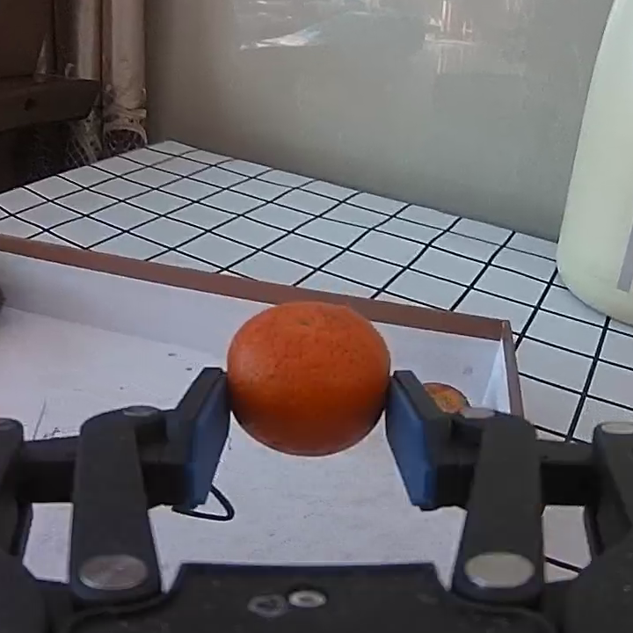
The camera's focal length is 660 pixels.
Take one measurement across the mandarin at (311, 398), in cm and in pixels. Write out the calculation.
True size: about 3.5 cm
Opposite edges: (303, 301), (316, 456)
Size in the image = sqrt((316 - 303)^2 + (456 - 301)^2) = 156 px
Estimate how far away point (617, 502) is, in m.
0.071
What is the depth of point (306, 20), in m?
0.610
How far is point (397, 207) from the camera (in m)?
0.554
